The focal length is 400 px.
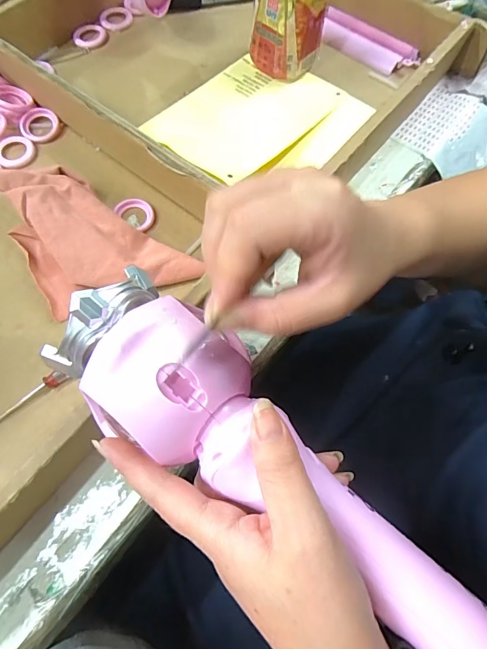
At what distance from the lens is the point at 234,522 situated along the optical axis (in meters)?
0.178

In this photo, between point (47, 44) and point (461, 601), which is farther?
point (47, 44)

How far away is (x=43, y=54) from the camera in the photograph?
1.421 ft

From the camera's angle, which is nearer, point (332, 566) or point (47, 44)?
point (332, 566)

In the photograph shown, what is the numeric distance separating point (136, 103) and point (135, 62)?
57mm

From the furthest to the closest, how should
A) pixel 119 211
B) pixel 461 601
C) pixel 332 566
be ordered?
pixel 119 211 > pixel 461 601 > pixel 332 566

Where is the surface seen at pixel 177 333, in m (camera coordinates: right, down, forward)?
(-0.031, 0.004, 0.184)

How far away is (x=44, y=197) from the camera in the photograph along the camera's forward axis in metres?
0.321

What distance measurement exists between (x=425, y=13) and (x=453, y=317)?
343 millimetres

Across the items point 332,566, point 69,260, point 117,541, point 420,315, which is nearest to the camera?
point 332,566

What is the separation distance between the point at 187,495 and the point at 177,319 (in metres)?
0.083

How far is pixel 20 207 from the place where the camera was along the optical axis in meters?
0.322

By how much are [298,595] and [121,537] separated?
164mm

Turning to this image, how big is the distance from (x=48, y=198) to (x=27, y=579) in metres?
0.279

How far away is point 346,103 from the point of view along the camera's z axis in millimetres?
430

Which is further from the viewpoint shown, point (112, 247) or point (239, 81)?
point (239, 81)

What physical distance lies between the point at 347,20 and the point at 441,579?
0.556 meters

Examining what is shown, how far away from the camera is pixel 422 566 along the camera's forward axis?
0.606 ft

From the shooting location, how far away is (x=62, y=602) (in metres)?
0.257

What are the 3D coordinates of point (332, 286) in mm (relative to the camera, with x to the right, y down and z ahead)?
(39, -17, 177)

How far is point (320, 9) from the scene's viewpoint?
38.4 centimetres

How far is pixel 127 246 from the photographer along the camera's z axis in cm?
33.2

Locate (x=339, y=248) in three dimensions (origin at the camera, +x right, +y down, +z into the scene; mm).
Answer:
(41, -32, 168)
